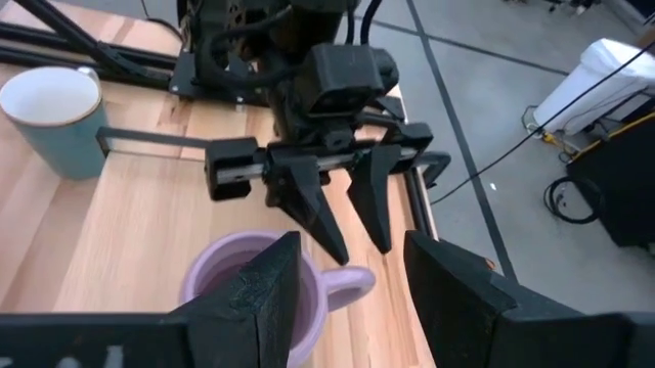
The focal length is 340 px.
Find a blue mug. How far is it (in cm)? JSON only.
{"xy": [51, 97], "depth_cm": 37.0}
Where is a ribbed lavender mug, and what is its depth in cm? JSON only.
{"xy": [333, 287], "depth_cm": 20.7}
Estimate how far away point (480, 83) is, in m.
2.612
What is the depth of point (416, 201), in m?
0.582
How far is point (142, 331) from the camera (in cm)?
3.5
